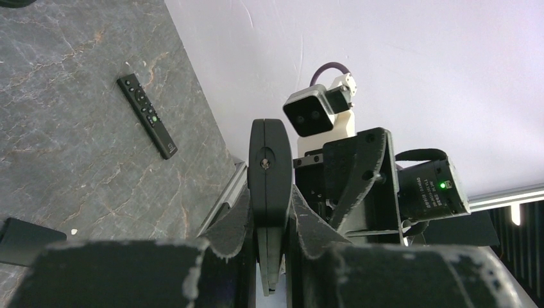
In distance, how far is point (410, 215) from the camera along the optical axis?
0.261 meters

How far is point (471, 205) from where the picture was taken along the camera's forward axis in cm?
76.2

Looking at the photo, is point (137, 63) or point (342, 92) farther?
point (137, 63)

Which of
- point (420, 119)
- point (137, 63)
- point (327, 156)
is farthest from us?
point (420, 119)

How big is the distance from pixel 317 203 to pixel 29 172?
0.977 ft

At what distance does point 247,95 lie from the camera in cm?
76.4

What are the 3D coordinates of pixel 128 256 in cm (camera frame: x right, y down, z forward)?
(-1.8, 1.3, 3.3)

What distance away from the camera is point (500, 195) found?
754mm

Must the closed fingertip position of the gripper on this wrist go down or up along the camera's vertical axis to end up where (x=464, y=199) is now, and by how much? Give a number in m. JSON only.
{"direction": "down", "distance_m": 0.021}

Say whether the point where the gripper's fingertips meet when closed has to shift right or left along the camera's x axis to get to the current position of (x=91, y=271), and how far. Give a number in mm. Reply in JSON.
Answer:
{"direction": "left", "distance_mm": 20}

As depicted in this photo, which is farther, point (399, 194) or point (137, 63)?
point (137, 63)

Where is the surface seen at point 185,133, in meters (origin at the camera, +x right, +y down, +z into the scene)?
(-0.191, -0.043, 0.582)

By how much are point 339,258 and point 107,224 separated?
396mm

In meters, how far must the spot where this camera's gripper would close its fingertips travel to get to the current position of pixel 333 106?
0.144

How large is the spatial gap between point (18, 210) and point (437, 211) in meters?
0.400

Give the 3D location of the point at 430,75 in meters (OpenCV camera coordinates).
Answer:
(0.381, -0.195, 0.677)

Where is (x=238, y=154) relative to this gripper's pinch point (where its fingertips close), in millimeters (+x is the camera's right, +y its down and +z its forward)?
(-112, -17, 686)

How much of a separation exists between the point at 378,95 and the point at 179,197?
54.3 cm

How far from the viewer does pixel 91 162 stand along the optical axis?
0.356m

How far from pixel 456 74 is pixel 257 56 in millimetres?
495

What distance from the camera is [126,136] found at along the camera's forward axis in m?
0.424

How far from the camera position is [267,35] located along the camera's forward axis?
69.8cm

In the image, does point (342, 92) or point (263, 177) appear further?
point (342, 92)

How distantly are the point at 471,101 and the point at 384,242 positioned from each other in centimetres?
66.9

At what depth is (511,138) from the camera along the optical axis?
0.706 meters

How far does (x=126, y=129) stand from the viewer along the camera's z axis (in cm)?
42.8

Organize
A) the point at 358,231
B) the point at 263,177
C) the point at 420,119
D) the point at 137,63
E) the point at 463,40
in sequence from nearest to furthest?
the point at 263,177 → the point at 358,231 → the point at 137,63 → the point at 463,40 → the point at 420,119
